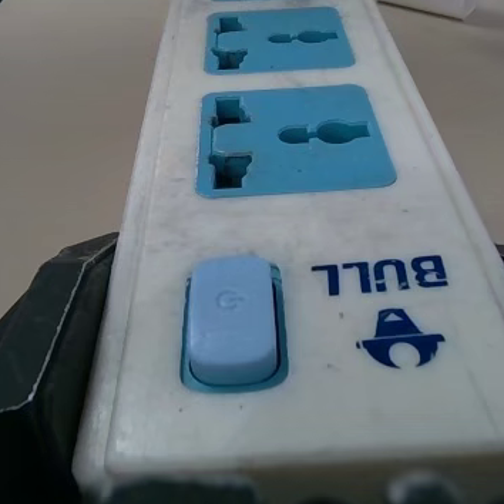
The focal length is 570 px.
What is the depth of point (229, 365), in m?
0.062
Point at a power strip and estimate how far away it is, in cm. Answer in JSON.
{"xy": [318, 335], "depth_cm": 6.7}
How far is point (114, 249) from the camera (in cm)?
8.4
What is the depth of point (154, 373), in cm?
6.5
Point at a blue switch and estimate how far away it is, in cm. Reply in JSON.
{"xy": [232, 336], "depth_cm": 6.4}
